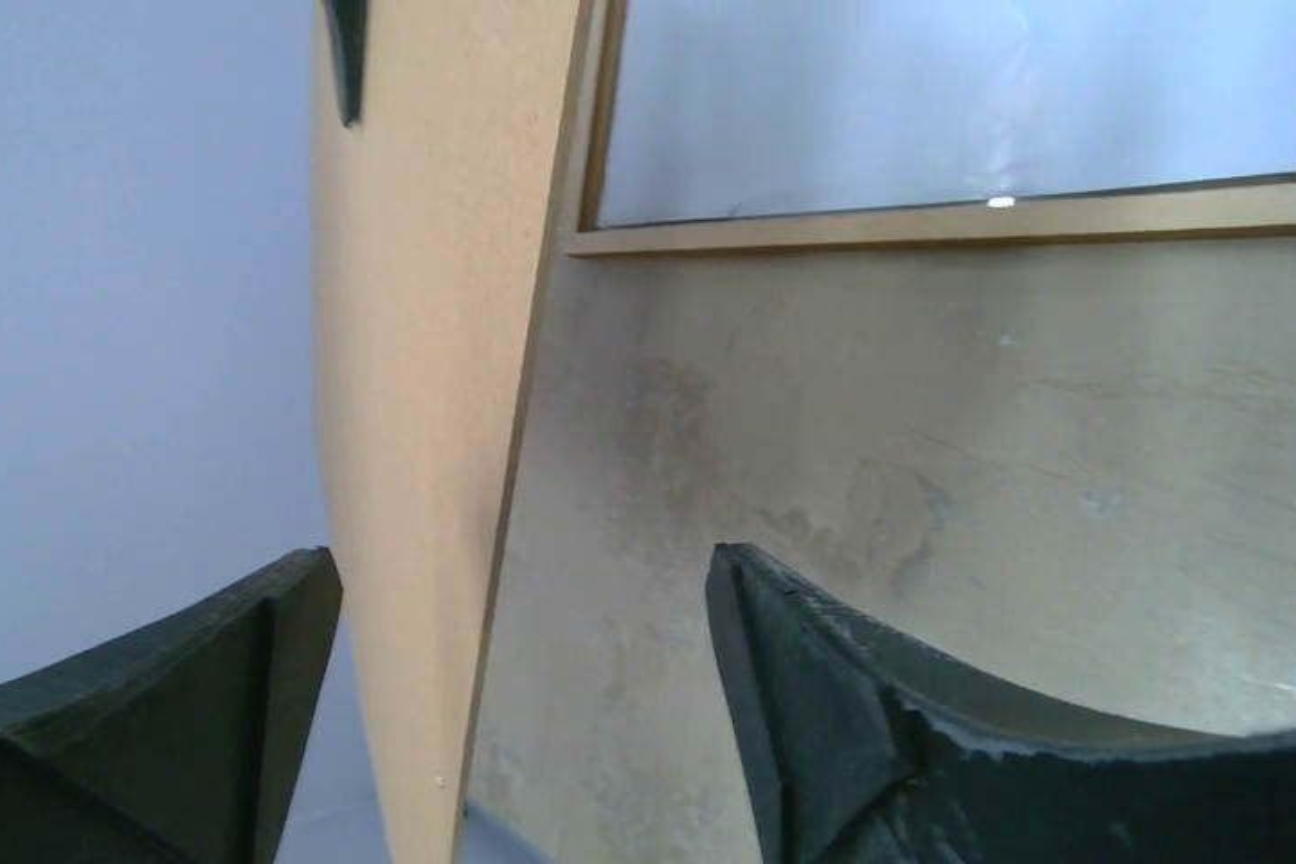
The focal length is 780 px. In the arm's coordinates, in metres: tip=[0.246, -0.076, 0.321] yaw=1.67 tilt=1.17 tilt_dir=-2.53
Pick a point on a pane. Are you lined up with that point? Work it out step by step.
Pane: pixel (805, 107)
Spot straight below the gripper: (1061, 542)
Error right in the picture: about -0.116 m
Error up in the picture: about 0.255 m
Picture right, in the arm's axes = (cos(yaw), sin(yaw)) = (cos(1.67), sin(1.67)) = (-0.099, 0.995)
Picture up, in the arm's axes = (-sin(yaw), cos(yaw)) = (-0.995, -0.099)
Move = error right * picture right + error up * picture up = -0.116 * (-0.099, 0.995) + 0.255 * (-0.995, -0.099) = (-0.242, -0.141) m
New position = tip + move = (0.246, -0.076) + (-0.242, -0.141) = (0.004, -0.217) m
Length of the move = sqrt((-0.242)^2 + (-0.141)^2) = 0.280 m
Lined up (within 0.02 m)? 0.280 >= 0.02, so no
